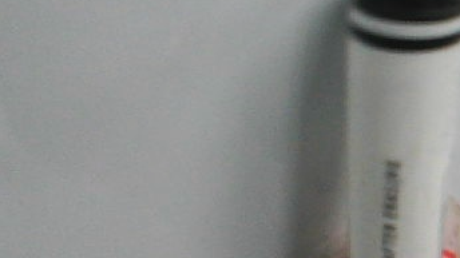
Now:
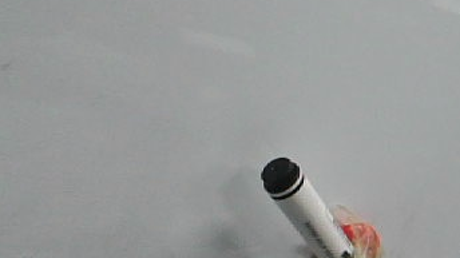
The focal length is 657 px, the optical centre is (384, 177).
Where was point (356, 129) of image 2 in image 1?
hidden
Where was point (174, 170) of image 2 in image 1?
out of view
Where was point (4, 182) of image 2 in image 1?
out of view
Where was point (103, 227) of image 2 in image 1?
out of view
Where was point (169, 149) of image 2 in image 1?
out of view
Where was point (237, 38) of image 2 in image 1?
out of view
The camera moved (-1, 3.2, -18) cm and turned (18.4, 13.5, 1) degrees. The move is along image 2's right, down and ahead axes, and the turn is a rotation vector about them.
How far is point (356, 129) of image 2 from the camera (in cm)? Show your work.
Same point in image 1: hidden, so can't triangulate
Estimated depth ≈ 27.8 cm
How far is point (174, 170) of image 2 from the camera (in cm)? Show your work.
Same point in image 1: out of view, so can't triangulate
Estimated depth ≈ 23.8 cm
